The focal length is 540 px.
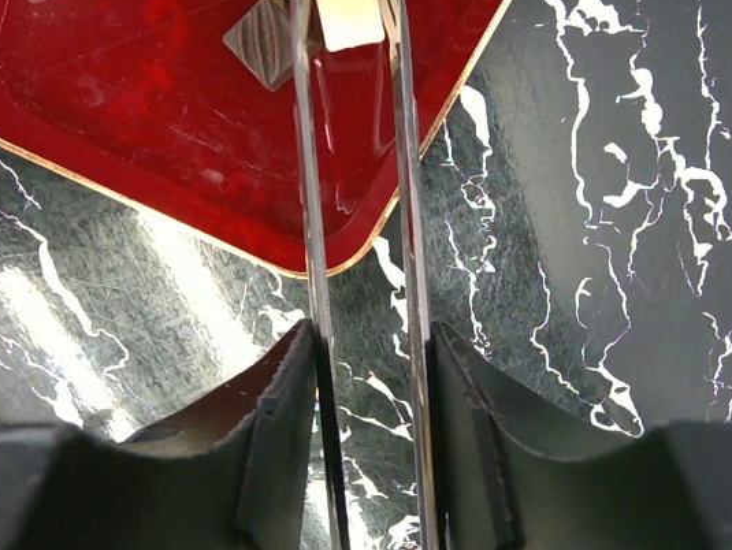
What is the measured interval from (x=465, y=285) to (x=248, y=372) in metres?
0.161

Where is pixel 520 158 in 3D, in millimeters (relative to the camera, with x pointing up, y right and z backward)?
(50, 66, -225)

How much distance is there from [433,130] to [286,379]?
0.138 metres

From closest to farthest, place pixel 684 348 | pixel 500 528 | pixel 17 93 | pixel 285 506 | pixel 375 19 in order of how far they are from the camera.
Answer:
1. pixel 500 528
2. pixel 285 506
3. pixel 375 19
4. pixel 17 93
5. pixel 684 348

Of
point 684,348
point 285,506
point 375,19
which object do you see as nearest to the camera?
point 285,506

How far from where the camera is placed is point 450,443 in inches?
3.89

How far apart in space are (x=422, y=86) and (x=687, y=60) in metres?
0.109

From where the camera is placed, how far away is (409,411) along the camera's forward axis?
0.279m

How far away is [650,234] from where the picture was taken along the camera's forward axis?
0.791ft

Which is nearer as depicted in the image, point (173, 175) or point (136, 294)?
point (173, 175)

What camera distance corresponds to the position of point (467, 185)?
0.753 feet

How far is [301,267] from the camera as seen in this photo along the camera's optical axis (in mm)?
224

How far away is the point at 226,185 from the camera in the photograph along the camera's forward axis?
0.737ft

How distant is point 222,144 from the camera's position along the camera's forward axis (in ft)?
0.714

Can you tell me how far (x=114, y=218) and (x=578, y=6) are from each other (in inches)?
8.19

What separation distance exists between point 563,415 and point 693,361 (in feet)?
0.775

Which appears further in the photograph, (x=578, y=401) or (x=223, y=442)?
(x=578, y=401)

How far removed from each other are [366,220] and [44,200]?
0.136 meters

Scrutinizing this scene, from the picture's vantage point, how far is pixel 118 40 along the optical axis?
0.201 m

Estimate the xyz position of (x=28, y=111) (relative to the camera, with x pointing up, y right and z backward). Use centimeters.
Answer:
(6.4, -13.2, -20.9)

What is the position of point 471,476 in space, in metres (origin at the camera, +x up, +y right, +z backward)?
(-0.029, 0.015, -0.077)

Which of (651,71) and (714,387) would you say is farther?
(714,387)

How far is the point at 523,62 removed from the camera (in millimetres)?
209
